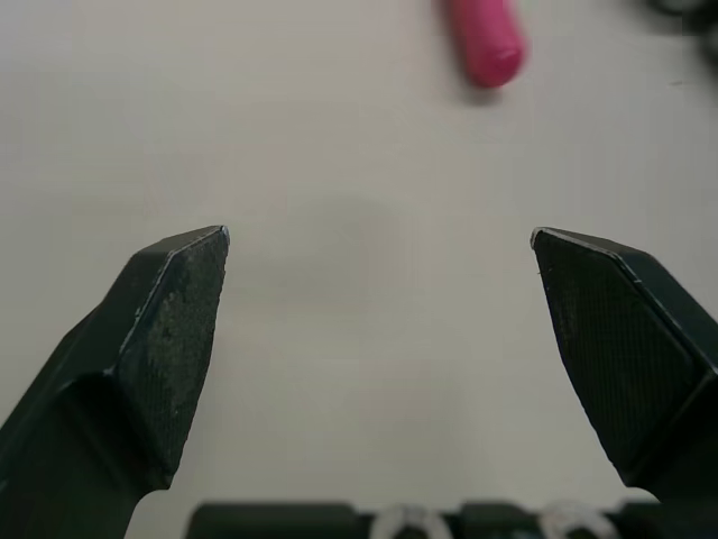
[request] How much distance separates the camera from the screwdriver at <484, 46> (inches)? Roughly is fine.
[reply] about 7 in
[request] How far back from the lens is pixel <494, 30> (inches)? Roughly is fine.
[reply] about 7 in
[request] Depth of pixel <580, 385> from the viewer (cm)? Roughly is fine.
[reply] about 8 cm
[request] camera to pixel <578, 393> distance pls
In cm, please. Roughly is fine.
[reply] about 8 cm
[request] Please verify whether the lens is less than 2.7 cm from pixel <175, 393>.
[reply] no
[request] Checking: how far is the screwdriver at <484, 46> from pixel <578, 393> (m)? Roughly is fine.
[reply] about 0.16 m
